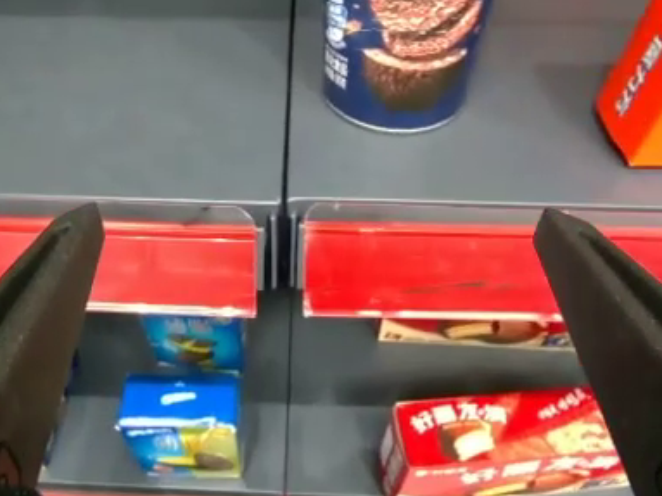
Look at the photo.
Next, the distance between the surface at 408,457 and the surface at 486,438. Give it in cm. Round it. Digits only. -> 7
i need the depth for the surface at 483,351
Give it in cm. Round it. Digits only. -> 59
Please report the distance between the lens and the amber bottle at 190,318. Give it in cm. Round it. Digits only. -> amber bottle not found
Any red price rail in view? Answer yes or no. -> yes
